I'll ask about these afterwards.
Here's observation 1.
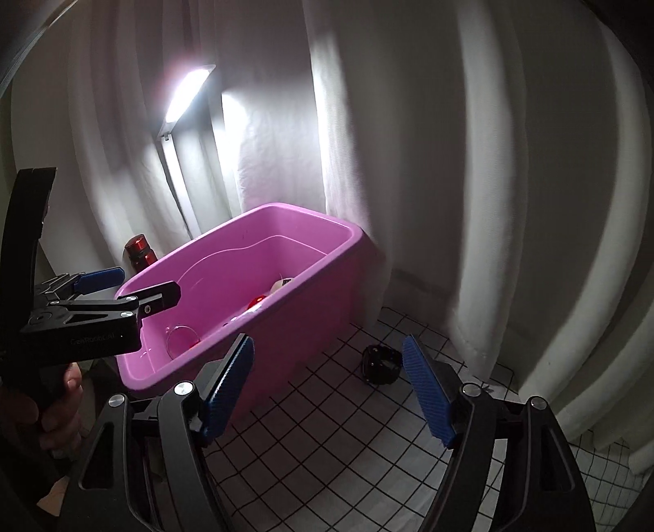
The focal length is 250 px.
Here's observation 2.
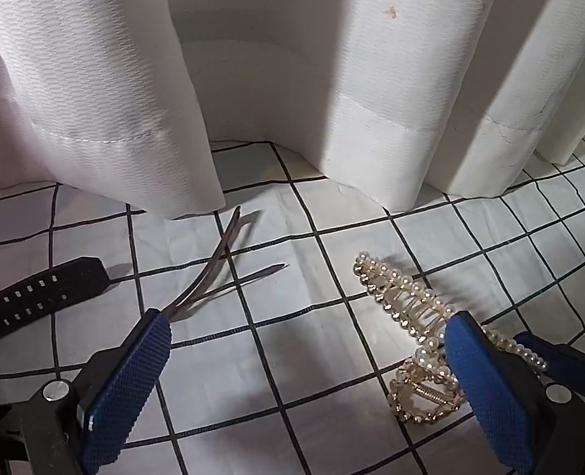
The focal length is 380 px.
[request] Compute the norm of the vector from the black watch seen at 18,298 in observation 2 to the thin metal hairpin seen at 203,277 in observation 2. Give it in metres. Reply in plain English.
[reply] Around 0.092m, point to point.
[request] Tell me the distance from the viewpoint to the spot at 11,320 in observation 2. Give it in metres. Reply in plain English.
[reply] 0.141m from the camera.
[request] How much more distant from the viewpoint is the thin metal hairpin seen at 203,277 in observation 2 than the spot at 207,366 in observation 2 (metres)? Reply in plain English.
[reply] Approximately 0.024m.
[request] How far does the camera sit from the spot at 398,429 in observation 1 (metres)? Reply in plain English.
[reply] About 0.292m from the camera.
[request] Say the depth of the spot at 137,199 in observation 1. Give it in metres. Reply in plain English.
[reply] Close to 0.513m.
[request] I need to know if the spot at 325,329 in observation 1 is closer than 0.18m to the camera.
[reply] nope
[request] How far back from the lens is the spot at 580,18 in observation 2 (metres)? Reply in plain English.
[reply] That's 0.117m.
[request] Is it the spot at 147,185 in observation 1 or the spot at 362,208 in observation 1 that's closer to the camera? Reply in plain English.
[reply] The spot at 362,208 in observation 1 is in front.
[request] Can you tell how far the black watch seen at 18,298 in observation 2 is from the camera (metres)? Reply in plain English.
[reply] Depth: 0.141m.
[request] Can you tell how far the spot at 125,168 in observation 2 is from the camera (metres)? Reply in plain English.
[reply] Looks like 0.151m.
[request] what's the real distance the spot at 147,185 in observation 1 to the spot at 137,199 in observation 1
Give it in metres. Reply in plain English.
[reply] That's roughly 0.062m.
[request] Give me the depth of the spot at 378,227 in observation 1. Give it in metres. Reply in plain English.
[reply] Roughly 0.328m from the viewpoint.
